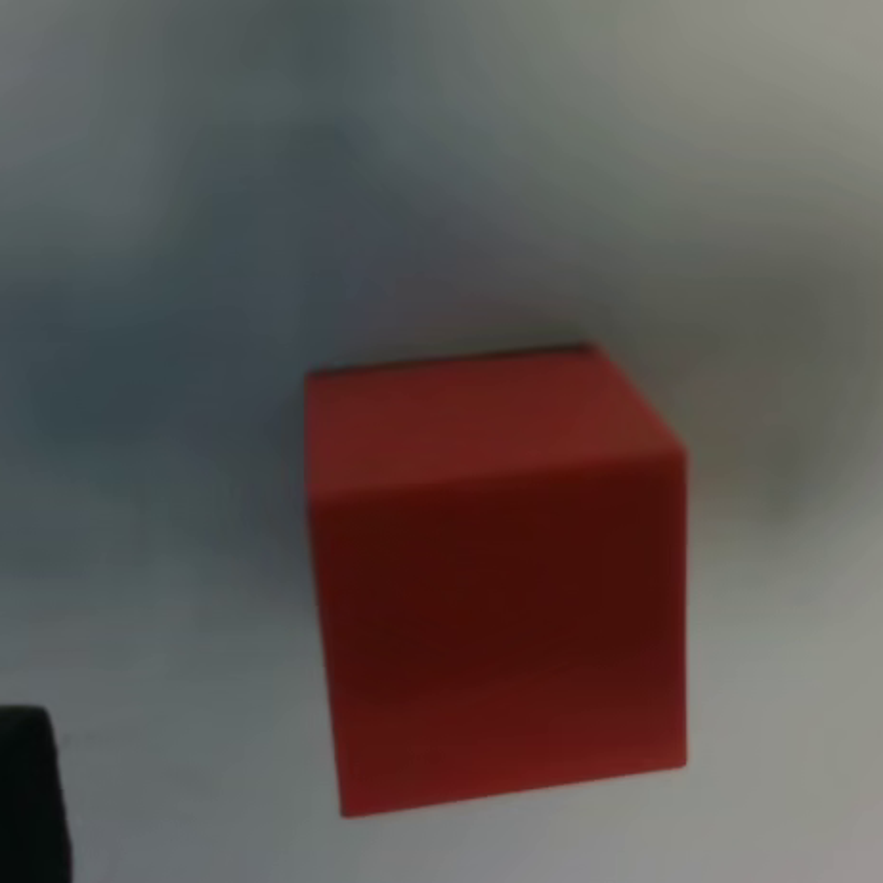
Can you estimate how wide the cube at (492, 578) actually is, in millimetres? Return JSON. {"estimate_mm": 38}
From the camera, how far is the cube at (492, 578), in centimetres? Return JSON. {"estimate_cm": 11.6}
